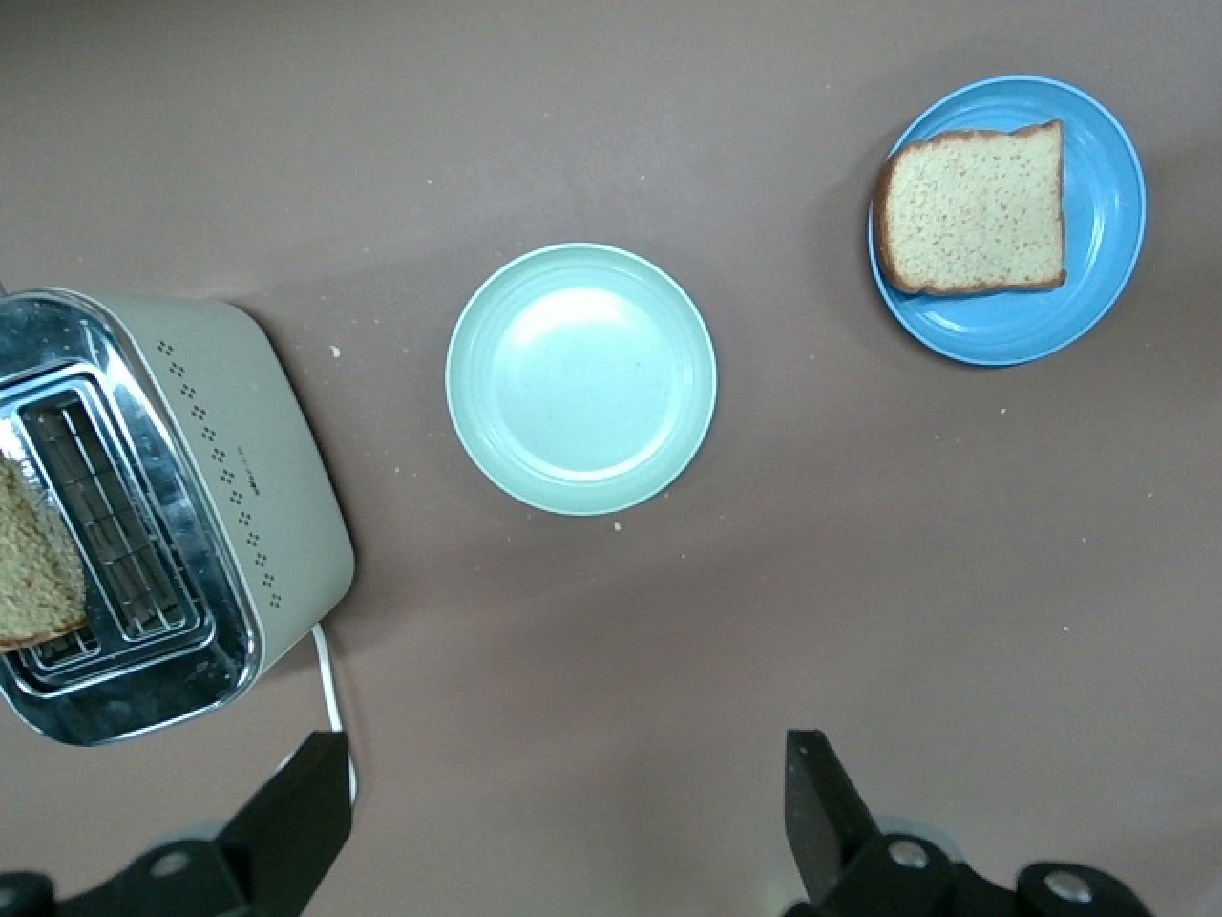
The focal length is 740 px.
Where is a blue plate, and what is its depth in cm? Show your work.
Position in the image: (579, 363)
Opposite edges: (581, 243), (581, 514)
Span in pixels = 514 - 243 = 271 px
Real span ≈ 20.0 cm
Depth = focal length * real span / span in pixels = 740 * 20.0 / 271 = 54.6 cm
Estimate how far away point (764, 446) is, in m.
0.58
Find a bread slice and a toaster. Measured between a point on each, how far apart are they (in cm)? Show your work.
Bread slice: at (969, 220), depth ≈ 51.3 cm
Toaster: at (155, 428), depth ≈ 39.0 cm
Offset in the image plane ≈ 51.4 cm
Depth offset = 51.3 - 39.0 = 12.3 cm
Total distance = sqrt(offset in the image plane^2 + depth offset^2) = sqrt(51.4^2 + 12.3^2) = 52.9 cm
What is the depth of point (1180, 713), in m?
0.62
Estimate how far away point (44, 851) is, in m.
0.64
